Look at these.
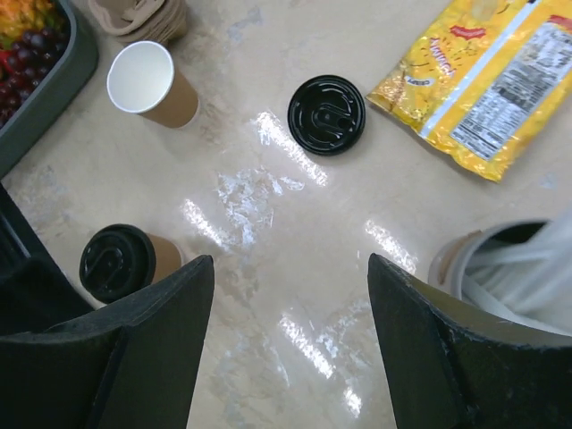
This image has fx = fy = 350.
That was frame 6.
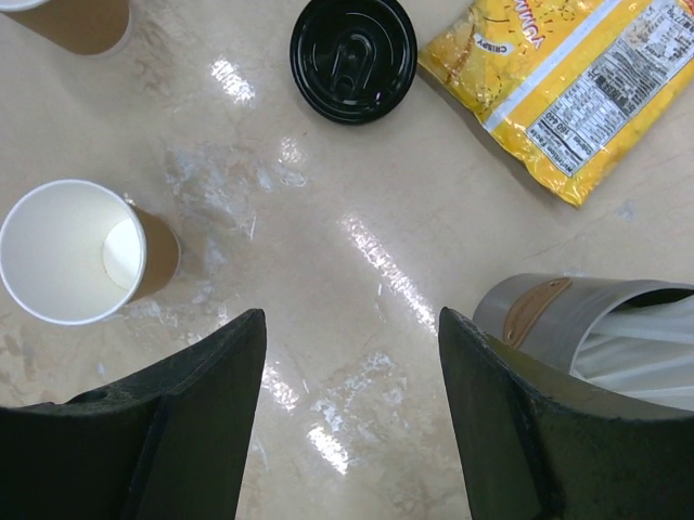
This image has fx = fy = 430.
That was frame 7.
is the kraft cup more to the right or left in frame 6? left
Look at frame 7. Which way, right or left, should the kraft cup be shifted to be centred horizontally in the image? right
